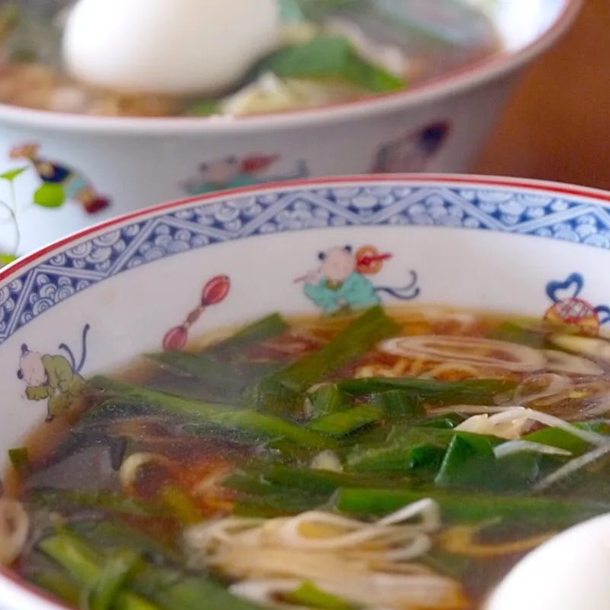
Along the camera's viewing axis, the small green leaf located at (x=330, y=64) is 44.1 cm out.
